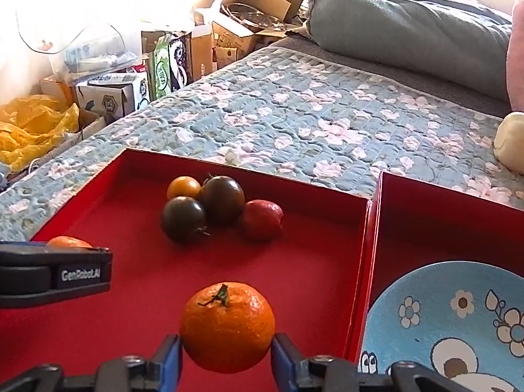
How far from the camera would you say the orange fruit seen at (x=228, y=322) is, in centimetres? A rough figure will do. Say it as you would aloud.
thirteen centimetres

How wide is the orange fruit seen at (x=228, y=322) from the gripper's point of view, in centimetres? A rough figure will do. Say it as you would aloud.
three centimetres

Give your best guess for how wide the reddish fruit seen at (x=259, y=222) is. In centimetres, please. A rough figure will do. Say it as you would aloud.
three centimetres

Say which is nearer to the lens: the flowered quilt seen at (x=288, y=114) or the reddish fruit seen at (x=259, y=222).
the reddish fruit

